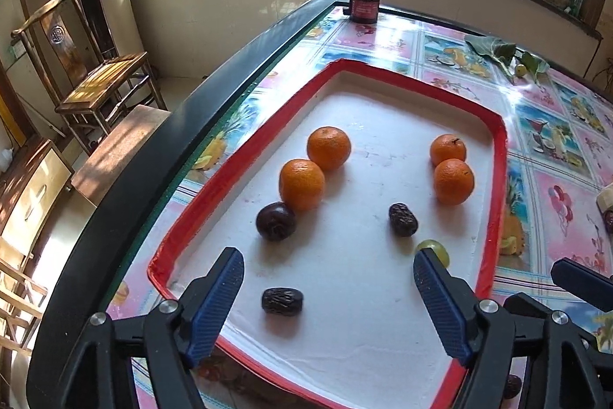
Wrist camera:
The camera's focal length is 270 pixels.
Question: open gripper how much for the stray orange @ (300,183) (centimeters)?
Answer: Looks like 3.0 cm.

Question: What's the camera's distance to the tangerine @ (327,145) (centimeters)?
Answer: That's 20.1 cm.

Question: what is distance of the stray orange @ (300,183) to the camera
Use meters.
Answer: The depth is 0.177 m.

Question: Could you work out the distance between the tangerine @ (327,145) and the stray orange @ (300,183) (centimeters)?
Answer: 4.1 cm

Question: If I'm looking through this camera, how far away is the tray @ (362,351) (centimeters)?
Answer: Depth: 13.9 cm.

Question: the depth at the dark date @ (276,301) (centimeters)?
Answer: The dark date @ (276,301) sits about 14.5 cm away.

